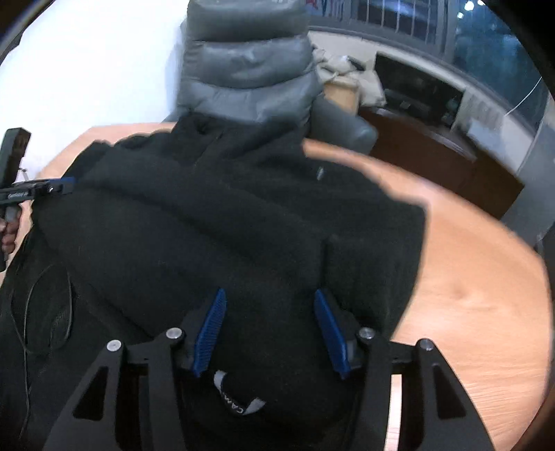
1. Which is nearest the camera out of point column 169, row 83 and point column 262, row 172?
point column 262, row 172
2. what depth is point column 210, row 337 at
8.1 cm
3. How far away from the viewer does point column 256, row 180 sit?
18.0 cm
4. If I'm looking through this camera, how far away is point column 222, row 249?
14.1 cm
5. What's the as-the-crow-flies distance from point column 256, row 180 to point column 379, row 227?
10.8 cm
